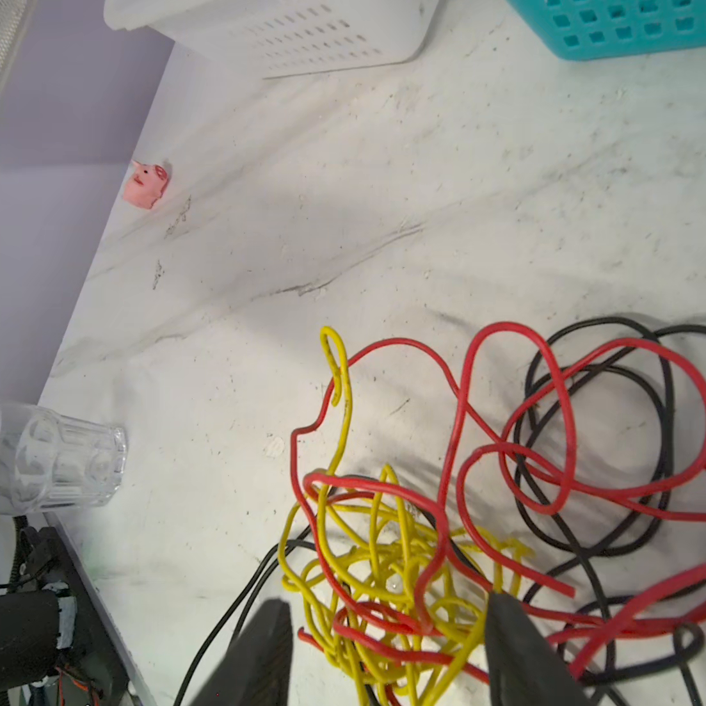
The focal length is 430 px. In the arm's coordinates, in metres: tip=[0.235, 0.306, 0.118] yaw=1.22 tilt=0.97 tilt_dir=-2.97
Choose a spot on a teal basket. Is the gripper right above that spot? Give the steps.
Teal basket: at (584, 30)
Spot straight below the gripper: (523, 577)
Gap right in the image ≈ 0.058 m
Gap up in the image ≈ 0.198 m
Image right, in the arm's axes = (cos(yaw), sin(yaw)) = (cos(1.22), sin(1.22)) = (0.344, 0.939)
Image up, in the arm's axes = (-sin(yaw), cos(yaw)) = (-0.939, 0.344)
Move = gap right × image right + gap up × image up = 0.058 × (0.344, 0.939) + 0.198 × (-0.939, 0.344) = (-0.166, 0.123) m
Target = tip + move = (0.235, 0.306) + (-0.166, 0.123) = (0.069, 0.429) m
Distance to move = √((-0.166)² + 0.123²) = 0.207 m
Lined up (within 0.02 m)? 0.207 ≥ 0.02, so no
